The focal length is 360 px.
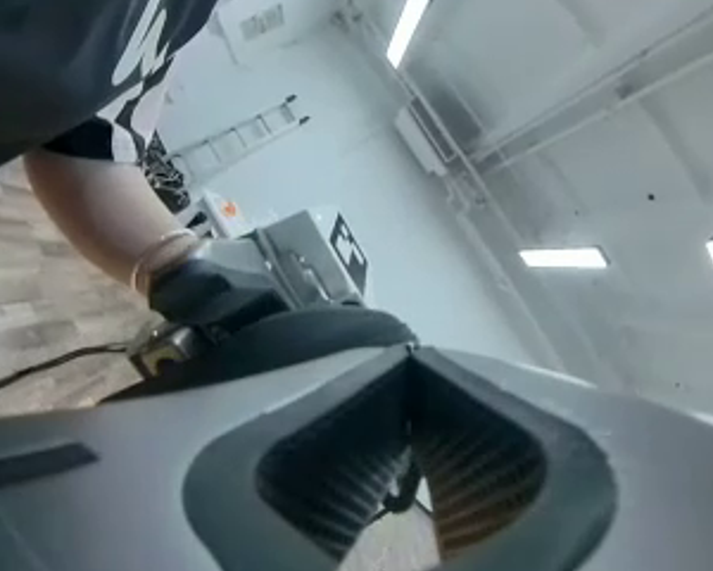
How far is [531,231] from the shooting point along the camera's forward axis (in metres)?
4.310

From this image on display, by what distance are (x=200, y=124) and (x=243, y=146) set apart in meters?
0.662

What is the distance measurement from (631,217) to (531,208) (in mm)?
1395

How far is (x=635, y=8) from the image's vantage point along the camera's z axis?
1317 millimetres

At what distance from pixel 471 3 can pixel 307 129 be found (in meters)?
2.646

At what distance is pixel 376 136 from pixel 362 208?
986 millimetres

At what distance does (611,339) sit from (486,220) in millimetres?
2587

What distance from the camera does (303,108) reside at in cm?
435.3

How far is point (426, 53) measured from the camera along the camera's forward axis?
11.299 ft

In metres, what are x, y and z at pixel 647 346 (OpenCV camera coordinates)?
(3.612, 1.033, 3.838)

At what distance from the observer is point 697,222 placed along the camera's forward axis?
2.154 metres

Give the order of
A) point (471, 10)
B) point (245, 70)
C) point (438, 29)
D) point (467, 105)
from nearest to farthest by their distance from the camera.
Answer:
point (471, 10) → point (438, 29) → point (467, 105) → point (245, 70)

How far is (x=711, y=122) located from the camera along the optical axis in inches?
59.13

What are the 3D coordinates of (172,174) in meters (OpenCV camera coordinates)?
(-2.253, -1.195, 4.027)

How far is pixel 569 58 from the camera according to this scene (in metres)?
2.036

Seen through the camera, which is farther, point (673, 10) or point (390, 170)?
point (390, 170)

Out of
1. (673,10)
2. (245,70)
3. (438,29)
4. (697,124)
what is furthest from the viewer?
(245,70)

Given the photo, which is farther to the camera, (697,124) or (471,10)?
(471,10)

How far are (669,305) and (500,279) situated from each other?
1988 mm

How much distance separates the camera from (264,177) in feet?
14.478

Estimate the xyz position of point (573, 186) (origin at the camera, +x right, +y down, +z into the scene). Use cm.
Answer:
(225.2, -91.7, 317.8)

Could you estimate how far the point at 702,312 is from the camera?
107.56 inches

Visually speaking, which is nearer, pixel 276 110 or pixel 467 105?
pixel 467 105
